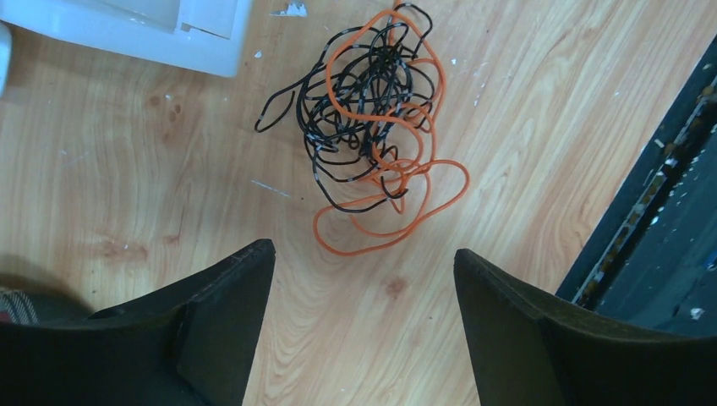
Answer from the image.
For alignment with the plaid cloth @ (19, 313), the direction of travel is left.
